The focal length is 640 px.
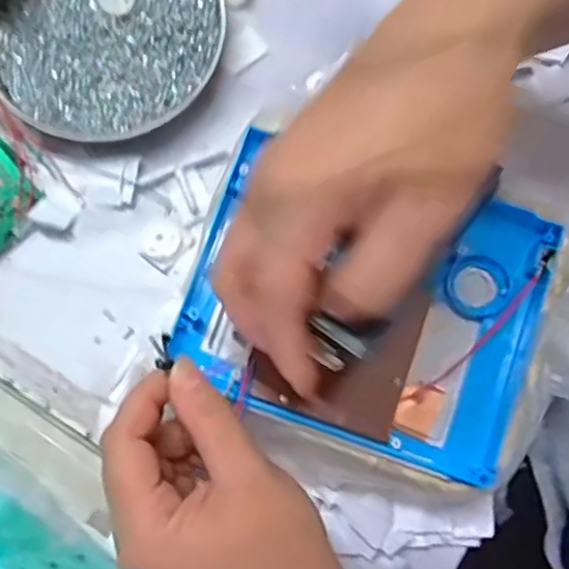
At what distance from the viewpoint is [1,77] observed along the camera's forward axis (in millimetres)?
368

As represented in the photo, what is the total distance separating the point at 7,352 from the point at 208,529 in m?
0.170

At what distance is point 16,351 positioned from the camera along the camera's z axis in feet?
1.129

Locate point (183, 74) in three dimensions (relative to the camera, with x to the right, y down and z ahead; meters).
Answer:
(-0.059, -0.120, 0.375)

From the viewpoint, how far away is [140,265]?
14.03 inches

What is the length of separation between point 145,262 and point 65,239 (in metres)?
0.048

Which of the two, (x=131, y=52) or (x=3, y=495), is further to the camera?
(x=131, y=52)

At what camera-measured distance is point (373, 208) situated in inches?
8.08

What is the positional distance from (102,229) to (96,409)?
10.1 cm

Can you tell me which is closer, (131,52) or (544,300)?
(544,300)

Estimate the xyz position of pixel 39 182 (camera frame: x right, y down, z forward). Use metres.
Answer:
(-0.141, -0.057, 0.364)

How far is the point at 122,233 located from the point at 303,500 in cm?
18.3

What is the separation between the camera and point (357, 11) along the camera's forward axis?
1.294 feet

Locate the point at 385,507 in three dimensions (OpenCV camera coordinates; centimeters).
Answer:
(5.0, 11.2, 32.0)

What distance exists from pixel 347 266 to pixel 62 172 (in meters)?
0.219

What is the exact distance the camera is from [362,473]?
305 millimetres

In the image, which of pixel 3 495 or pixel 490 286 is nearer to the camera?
pixel 3 495

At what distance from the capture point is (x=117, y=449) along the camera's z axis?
249mm

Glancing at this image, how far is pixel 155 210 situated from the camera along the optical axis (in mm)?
363

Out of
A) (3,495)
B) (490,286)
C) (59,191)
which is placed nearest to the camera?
(3,495)

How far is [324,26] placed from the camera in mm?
394

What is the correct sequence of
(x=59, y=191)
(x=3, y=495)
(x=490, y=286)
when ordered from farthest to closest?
(x=59, y=191), (x=490, y=286), (x=3, y=495)

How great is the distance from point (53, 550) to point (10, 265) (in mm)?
159
